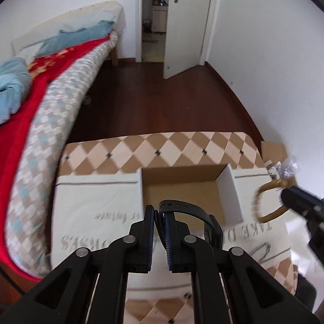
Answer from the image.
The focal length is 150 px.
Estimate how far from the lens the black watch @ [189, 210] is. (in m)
Its depth is about 0.116 m.
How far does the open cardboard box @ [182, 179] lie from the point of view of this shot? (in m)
Somewhere near 0.326 m.
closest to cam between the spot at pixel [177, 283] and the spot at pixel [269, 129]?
The spot at pixel [177, 283].
